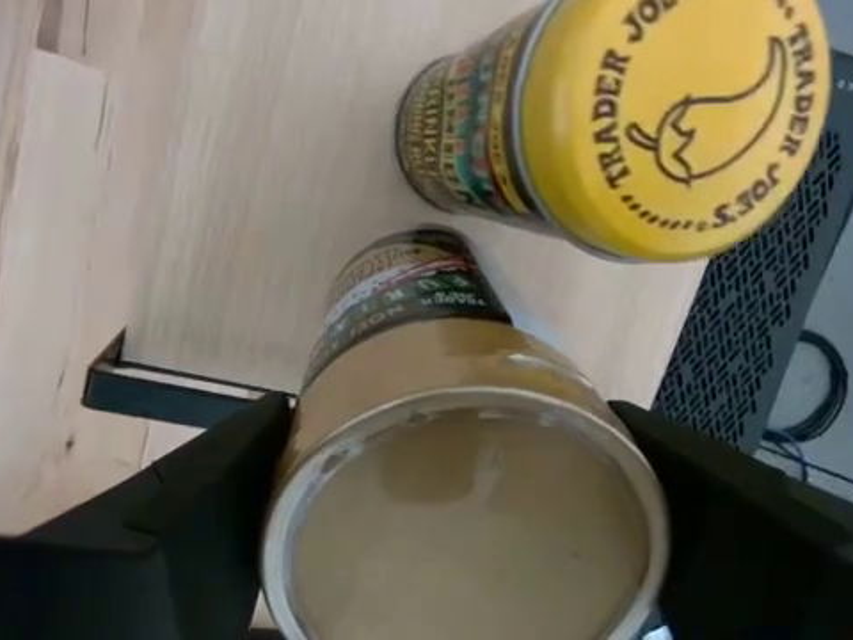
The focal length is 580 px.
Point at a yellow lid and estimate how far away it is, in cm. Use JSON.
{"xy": [674, 96], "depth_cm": 7.9}
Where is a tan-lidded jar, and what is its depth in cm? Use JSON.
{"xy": [470, 523], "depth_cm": 8.1}
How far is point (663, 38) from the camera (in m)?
0.08
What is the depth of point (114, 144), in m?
0.30
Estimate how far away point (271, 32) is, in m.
0.17
